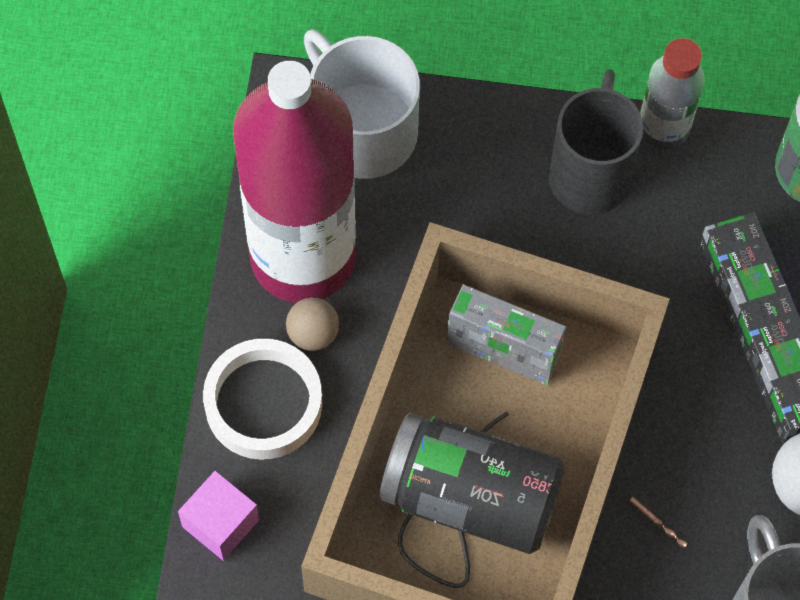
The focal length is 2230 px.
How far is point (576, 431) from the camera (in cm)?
179.1
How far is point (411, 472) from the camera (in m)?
1.697
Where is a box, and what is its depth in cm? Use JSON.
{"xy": [759, 313], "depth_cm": 179.4}
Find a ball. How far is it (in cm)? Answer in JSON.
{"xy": [312, 324], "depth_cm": 178.3}
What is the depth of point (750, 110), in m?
2.630
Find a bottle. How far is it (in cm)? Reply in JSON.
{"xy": [297, 184], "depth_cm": 162.0}
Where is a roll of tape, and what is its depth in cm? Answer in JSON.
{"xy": [255, 354], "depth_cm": 180.2}
